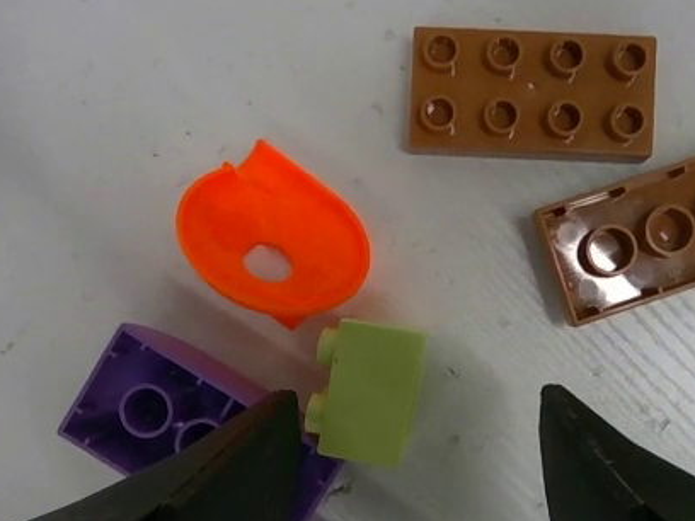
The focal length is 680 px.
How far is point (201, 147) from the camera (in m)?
0.18
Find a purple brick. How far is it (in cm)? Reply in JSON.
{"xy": [157, 394], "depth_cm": 16.6}
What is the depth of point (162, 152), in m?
0.18
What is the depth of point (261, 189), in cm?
17.7
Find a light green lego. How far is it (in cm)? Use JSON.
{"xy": [361, 419], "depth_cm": 15.3}
